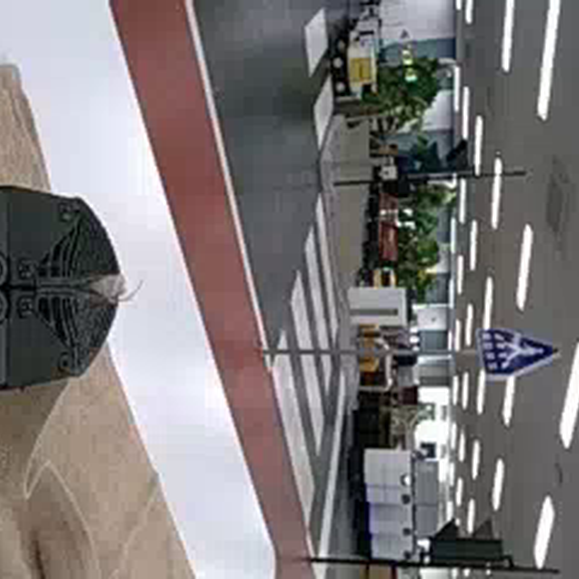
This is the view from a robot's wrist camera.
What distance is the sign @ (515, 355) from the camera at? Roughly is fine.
338 cm.
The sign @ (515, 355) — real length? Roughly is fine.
47 cm.
